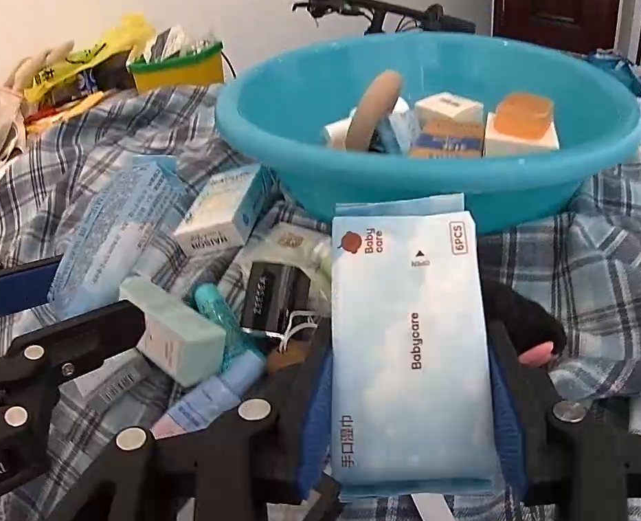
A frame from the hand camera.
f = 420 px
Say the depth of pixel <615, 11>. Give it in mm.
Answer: It's about 2571 mm away.
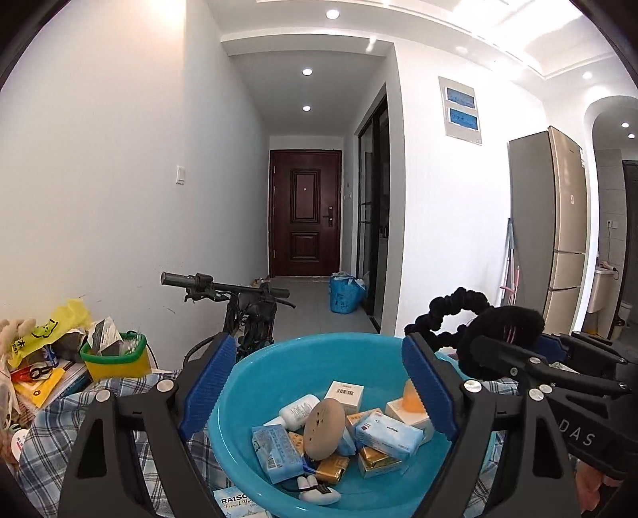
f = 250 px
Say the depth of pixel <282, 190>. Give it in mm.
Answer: It's about 3898 mm away.
